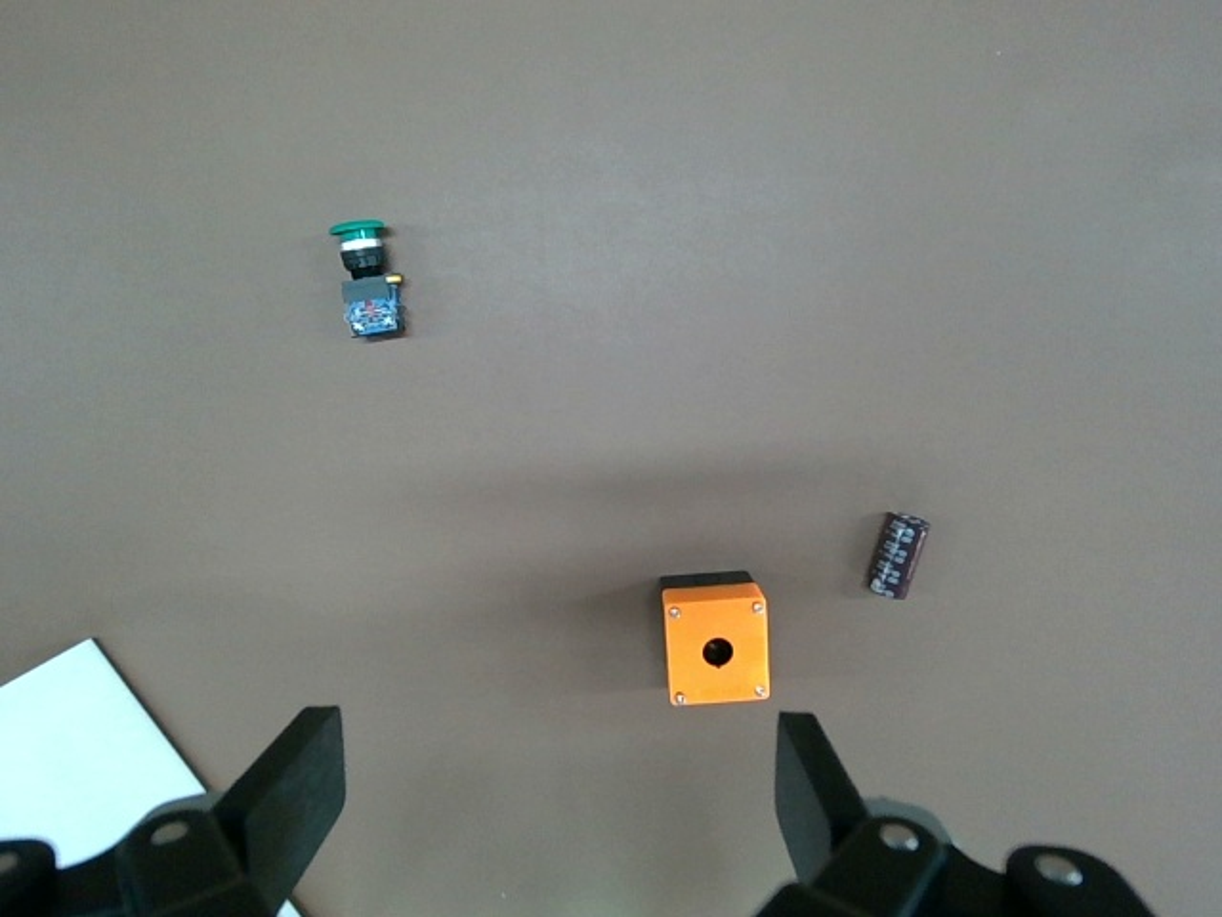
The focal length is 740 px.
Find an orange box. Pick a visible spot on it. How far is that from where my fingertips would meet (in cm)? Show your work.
Where the fingertips would meet: pixel (567, 730), depth ≈ 16.4 cm
Orange box: pixel (715, 612), depth ≈ 52.1 cm
Ahead = object depth - fingertip depth = 52.1 - 16.4 = 35.7 cm
Right of the fingertips ≈ 8.1 cm
Down from the fingertips ≈ 4.6 cm
Total distance = √(ahead² + right² + down²) = √(35.7² + 8.1² + 4.6²) = 36.9 cm
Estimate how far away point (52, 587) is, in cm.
58.0
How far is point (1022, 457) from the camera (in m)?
0.567
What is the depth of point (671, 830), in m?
0.619
